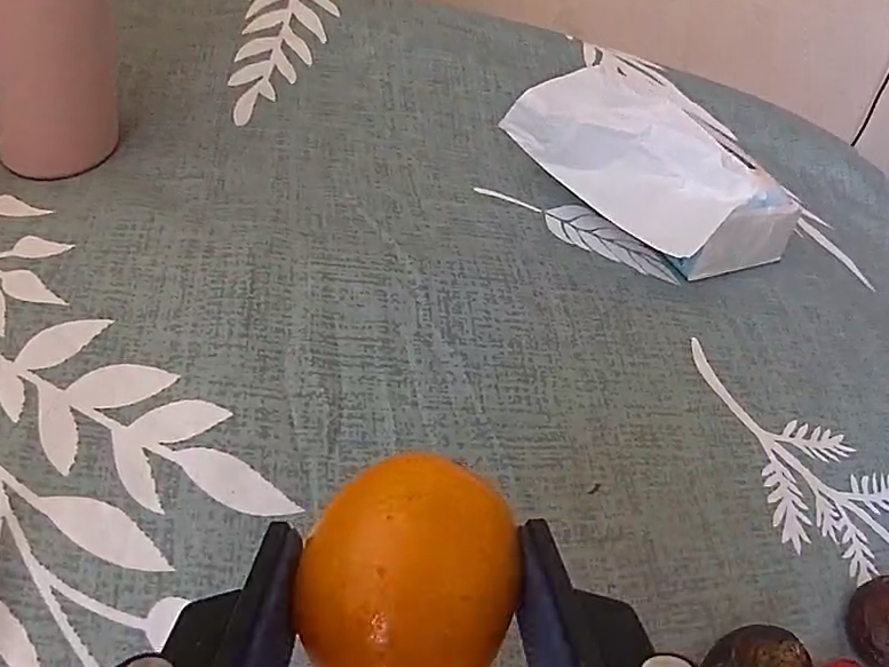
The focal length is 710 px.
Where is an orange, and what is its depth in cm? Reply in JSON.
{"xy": [411, 568], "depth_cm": 10.2}
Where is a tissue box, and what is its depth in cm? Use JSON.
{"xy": [754, 237], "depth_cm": 33.8}
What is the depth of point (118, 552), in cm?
18.9
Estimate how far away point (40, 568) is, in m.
0.179
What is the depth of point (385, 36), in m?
0.426
